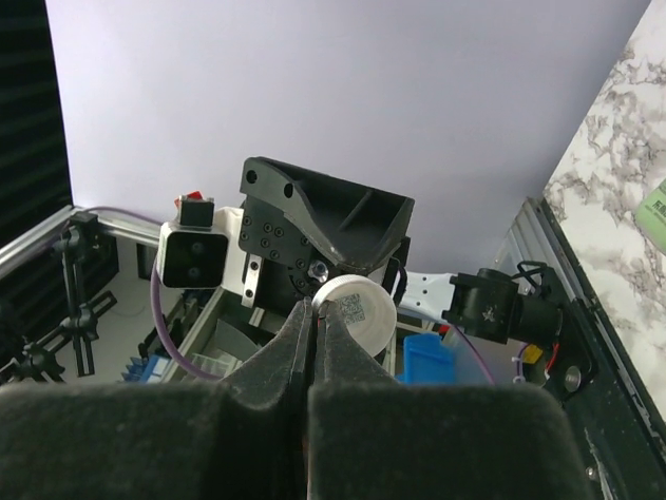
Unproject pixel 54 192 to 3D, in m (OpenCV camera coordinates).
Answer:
(-2.095, -0.432, 3.106)

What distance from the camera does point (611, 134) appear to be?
54.5 cm

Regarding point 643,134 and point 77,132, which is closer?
point 643,134

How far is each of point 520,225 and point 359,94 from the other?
0.374 meters

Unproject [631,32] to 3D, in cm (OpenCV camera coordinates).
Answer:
(42.8, -31.3, 58.5)

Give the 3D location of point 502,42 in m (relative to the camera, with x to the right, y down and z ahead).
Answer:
(0.259, -0.316, 0.625)

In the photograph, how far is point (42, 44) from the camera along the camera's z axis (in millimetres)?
2798

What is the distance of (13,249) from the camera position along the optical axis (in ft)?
2.551

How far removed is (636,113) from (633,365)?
0.312 m

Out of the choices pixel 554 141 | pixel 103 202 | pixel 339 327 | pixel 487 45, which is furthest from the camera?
pixel 103 202

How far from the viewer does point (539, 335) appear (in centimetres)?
52.4

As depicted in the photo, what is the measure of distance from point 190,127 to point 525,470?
84.0cm

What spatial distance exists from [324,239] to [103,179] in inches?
33.87

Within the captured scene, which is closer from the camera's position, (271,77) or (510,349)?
(510,349)

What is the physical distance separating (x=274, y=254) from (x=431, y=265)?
65.4 cm

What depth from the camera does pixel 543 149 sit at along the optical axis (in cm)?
70.0

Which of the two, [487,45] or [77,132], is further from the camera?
[77,132]

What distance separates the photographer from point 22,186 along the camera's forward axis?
284.7 cm

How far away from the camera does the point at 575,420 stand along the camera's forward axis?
0.459 meters

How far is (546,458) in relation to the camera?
30mm

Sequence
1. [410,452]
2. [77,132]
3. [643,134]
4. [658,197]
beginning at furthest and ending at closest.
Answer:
[77,132] → [643,134] → [658,197] → [410,452]

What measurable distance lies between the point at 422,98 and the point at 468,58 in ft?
0.296

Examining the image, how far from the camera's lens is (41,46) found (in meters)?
2.792
